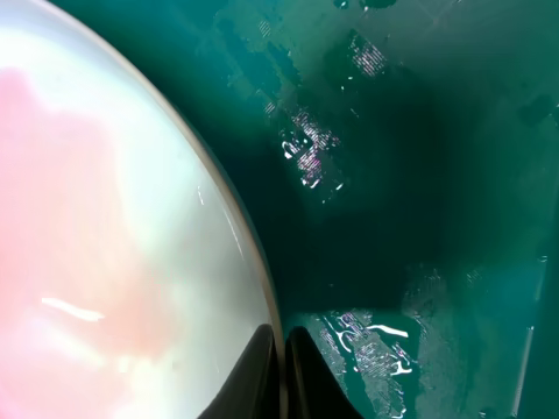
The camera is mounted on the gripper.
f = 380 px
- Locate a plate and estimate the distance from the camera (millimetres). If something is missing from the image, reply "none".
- column 40, row 221, 120mm
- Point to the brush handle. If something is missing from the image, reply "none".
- none
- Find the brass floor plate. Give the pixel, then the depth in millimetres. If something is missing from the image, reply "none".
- none
